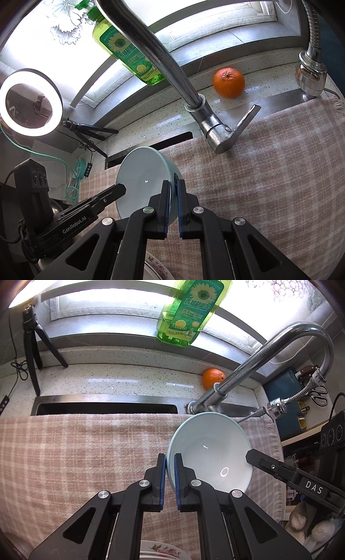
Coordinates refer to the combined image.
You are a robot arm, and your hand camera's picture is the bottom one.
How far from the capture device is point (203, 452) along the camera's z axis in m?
0.15

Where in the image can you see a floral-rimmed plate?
(161, 550)

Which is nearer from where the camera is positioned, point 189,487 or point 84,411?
point 189,487

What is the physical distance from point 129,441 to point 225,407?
288 mm

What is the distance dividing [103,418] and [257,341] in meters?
0.63

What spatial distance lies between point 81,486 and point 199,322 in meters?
0.36

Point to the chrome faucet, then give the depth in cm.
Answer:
(248, 370), 16.5 cm

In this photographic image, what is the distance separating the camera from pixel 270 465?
0.11 metres

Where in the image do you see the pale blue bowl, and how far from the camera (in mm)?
(212,450), 156 mm

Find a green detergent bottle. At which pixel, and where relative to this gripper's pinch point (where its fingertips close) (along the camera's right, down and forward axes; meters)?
(190, 312), offset (0.037, -0.238, 0.049)

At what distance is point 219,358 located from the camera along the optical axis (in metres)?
0.33

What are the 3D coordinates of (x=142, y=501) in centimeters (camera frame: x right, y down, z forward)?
(-1.6, 4.6, 6.6)

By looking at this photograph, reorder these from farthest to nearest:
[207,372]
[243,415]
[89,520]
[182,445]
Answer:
[243,415] > [207,372] > [182,445] > [89,520]

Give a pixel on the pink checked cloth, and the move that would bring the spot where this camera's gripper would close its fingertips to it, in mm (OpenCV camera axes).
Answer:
(86,452), offset (-133, 13, 47)

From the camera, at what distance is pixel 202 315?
18.7 centimetres

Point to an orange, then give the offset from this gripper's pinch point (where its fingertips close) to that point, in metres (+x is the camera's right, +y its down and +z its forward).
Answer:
(212, 378), offset (0.113, -0.153, 0.195)

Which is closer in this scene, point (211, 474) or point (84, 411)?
point (211, 474)

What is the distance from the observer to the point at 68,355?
0.22 meters

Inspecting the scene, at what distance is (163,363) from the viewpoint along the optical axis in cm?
32.2

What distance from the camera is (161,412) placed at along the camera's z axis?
287mm

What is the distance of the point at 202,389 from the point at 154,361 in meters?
0.16

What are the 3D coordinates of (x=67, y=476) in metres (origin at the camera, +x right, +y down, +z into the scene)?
(-0.163, 0.085, 0.151)

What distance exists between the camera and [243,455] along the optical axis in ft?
0.48
